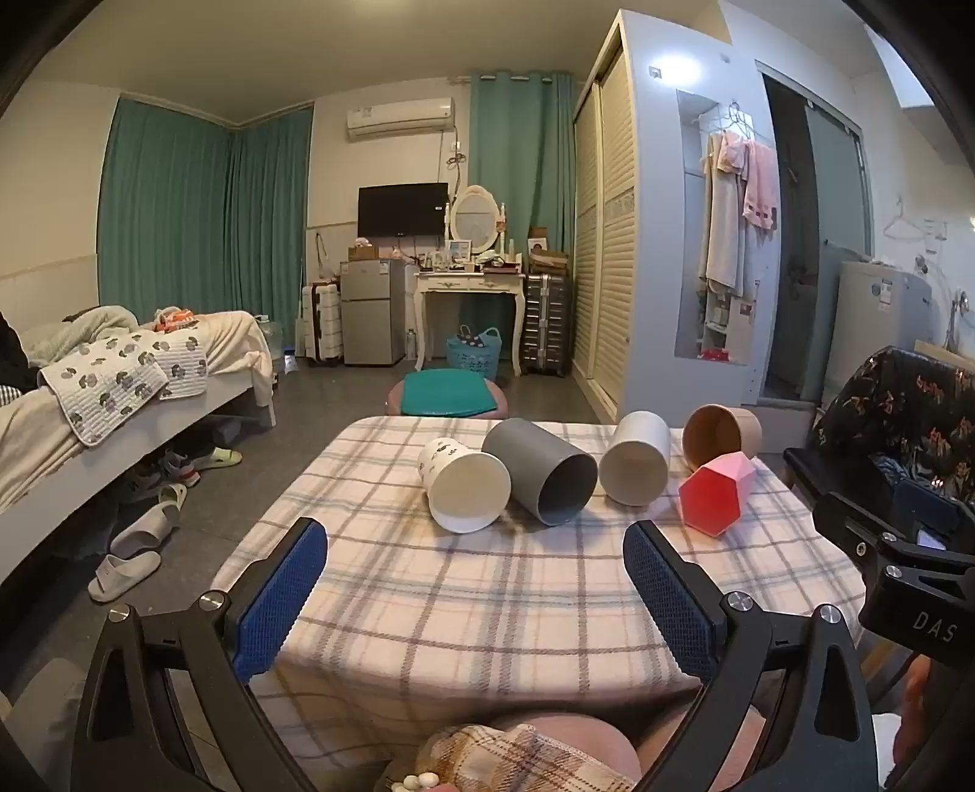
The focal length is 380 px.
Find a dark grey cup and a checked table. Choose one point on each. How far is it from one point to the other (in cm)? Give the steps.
Dark grey cup: pixel (543, 470), depth ~ 29.6 cm
Checked table: pixel (464, 610), depth ~ 23.0 cm
Offset across the image ~ 10.8 cm
Depth offset = 29.6 - 23.0 = 6.6 cm
Total distance = sqrt(offset across the image**2 + depth offset**2) = sqrt(10.8**2 + 6.6**2) = 12.7 cm
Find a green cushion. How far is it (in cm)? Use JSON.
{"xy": [450, 393], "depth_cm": 77.5}
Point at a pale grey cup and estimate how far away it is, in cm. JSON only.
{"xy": [634, 466], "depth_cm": 32.6}
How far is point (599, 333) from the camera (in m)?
1.983
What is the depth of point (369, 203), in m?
2.600
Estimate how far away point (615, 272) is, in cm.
163.8
